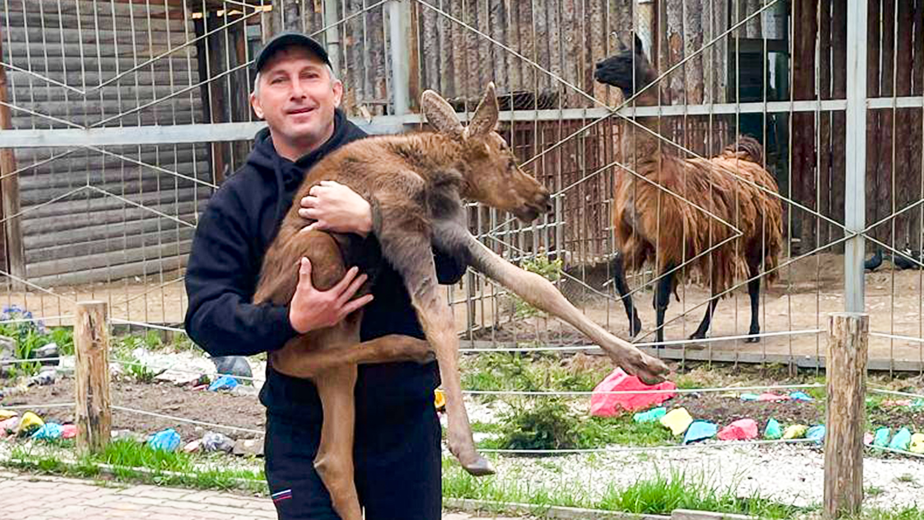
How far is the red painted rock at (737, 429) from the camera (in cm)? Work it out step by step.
Endpoints: (717, 434), (758, 433)
Actual size ≈ 24.0 cm
Size in the image = sqrt((758 - 717)^2 + (434 - 433)^2) = 41 px
Focal length ≈ 1240 px
Distance from the camera = focal length * actual size / size in the image = 1240 * 24.0 / 41 = 725.9 cm
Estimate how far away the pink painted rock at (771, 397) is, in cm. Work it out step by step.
Endpoints: (758, 397), (790, 398)
Actual size ≈ 20.7 cm
Size in the image = sqrt((790 - 758)^2 + (398 - 397)^2) = 32 px
Distance from the camera = focal length * actual size / size in the image = 1240 * 20.7 / 32 = 802.1 cm
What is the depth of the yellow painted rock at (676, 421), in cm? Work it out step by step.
Endpoints: (667, 427), (686, 409)
Actual size ≈ 16.2 cm
Size in the image = sqrt((686 - 667)^2 + (427 - 409)^2) = 26 px
Distance from the camera = focal length * actual size / size in the image = 1240 * 16.2 / 26 = 772.6 cm
